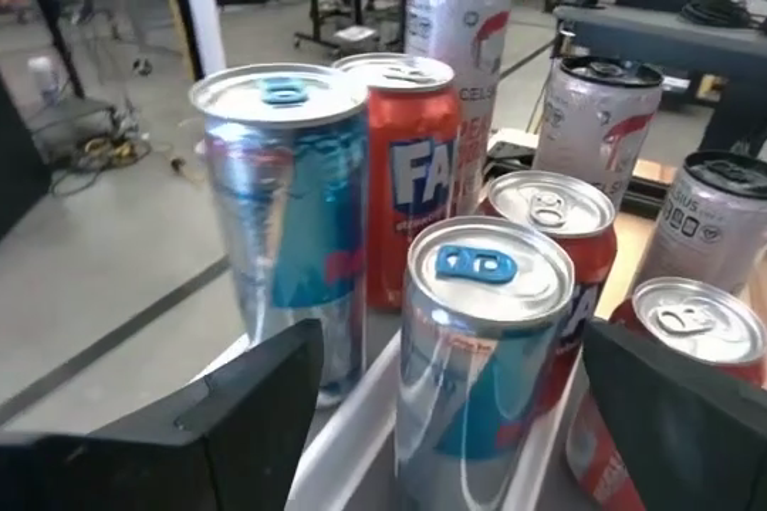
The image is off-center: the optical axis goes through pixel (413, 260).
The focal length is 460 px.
What is the position of the blue pull-tab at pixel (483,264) in mm, measured from the camera along the axes x forward, y right, z down?
(142, 22, 1)
